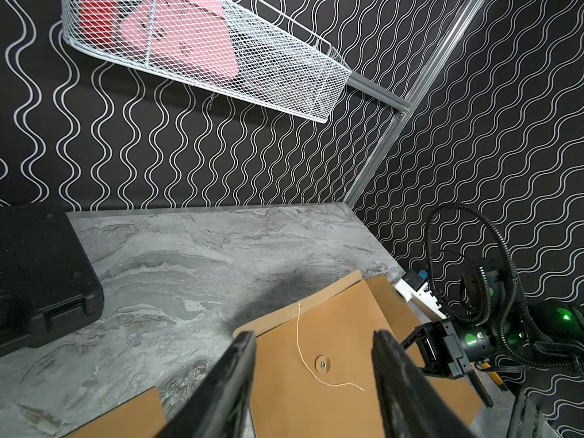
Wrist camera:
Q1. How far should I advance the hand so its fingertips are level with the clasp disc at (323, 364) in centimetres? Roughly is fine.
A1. 18

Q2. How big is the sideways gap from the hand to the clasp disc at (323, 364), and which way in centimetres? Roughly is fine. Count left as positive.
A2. -1

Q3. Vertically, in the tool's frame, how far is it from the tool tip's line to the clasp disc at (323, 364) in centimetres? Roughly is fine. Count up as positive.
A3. -29

